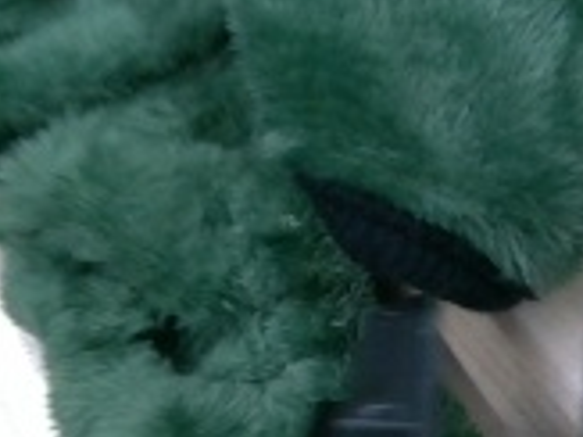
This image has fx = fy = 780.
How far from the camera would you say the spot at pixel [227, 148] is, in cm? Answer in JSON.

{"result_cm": 12.3}

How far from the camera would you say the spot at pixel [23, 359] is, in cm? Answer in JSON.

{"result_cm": 14.7}

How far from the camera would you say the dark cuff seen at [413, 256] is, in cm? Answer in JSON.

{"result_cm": 9.7}

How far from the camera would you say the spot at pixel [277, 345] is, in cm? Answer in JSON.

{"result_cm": 10.0}

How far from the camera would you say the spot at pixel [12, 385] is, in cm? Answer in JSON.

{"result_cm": 14.6}

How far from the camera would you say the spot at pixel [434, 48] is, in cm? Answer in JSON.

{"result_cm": 9.7}

